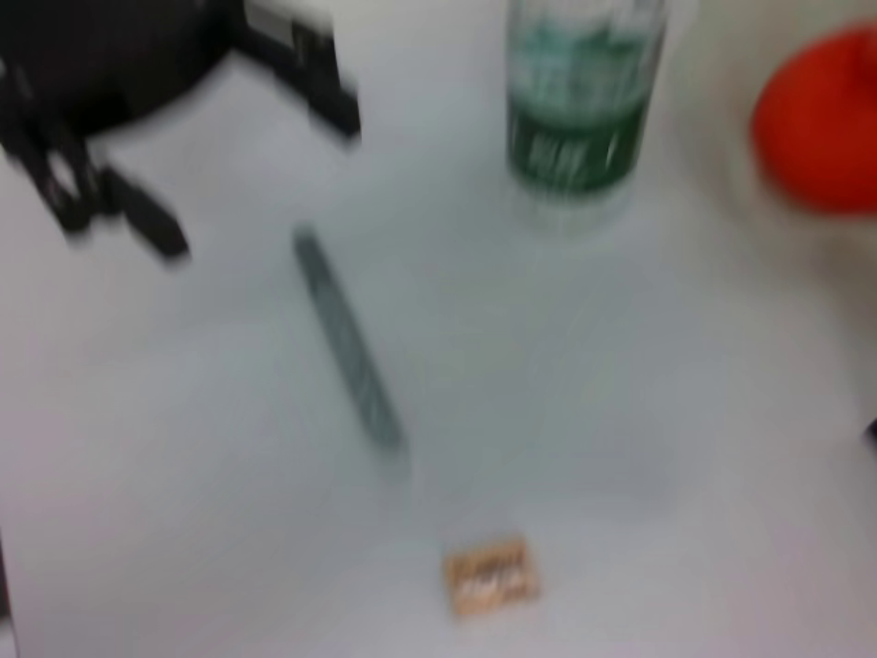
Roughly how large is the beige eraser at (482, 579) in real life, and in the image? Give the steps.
True span ~ 3.3 cm
Edge pixels: (448, 588), (533, 567)
Span in the image = sqrt((533 - 448)**2 + (588 - 567)**2) = 88 px
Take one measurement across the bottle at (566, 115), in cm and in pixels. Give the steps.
True span ~ 5.4 cm
Edge pixels: (509, 115), (646, 115)
Span in the image = 646 - 509 = 137 px
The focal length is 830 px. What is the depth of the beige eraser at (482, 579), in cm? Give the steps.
Distance from the camera = focal length * true span / span in the image = 830 * 3.3 / 88 = 31.1 cm
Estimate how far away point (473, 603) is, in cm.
30.2
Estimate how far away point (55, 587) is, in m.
0.322
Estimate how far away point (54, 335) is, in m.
0.377
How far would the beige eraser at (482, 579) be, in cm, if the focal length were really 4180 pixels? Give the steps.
Distance from the camera = focal length * true span / span in the image = 4180 * 3.3 / 88 = 156.8 cm
